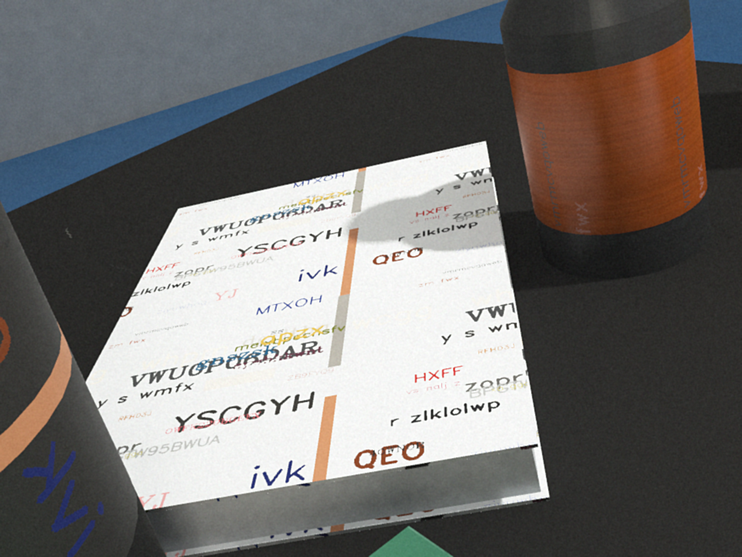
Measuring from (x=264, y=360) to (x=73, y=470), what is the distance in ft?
0.356

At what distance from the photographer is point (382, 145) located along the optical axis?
43.4cm

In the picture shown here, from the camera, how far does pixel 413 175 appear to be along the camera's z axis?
1.148 feet

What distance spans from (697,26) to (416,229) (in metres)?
2.766

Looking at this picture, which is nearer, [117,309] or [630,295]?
[630,295]

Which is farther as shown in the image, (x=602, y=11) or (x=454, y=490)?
(x=602, y=11)

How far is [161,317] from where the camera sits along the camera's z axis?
30.0cm

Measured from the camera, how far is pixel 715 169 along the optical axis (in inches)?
12.98

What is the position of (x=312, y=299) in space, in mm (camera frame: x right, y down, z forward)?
(-17, 6, 285)

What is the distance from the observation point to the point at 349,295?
0.282 m

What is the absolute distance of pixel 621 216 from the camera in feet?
0.895

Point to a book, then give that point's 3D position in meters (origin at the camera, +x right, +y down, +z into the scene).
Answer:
(325, 361), at (-0.012, 0.022, 0.253)

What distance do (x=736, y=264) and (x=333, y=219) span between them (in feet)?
0.436

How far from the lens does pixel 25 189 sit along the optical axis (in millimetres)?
3071

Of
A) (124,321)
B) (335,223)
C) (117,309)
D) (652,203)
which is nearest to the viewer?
(652,203)

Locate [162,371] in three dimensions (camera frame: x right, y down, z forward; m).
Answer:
(-0.058, 0.026, 0.270)

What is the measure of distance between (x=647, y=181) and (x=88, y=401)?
0.552ft

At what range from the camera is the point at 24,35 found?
3287mm
